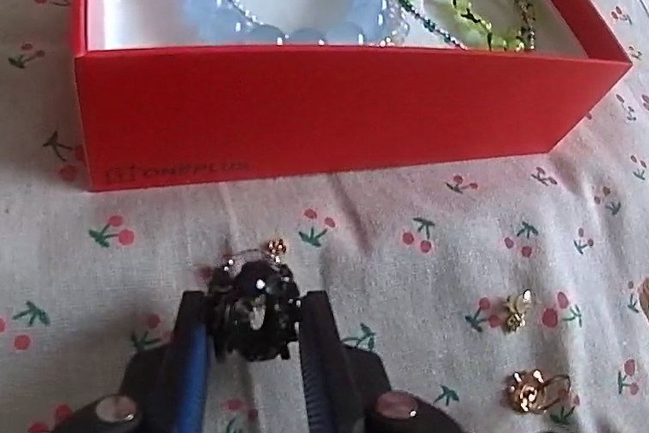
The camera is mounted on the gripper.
Is a gripper opening of 1 centimetre too small to fit around the black beaded ornament?
a: Yes
b: No

a

Ignoring left and right, is the red box @ (335, 119) up or down from the black beaded ornament in the picture?
a: down
b: up

b

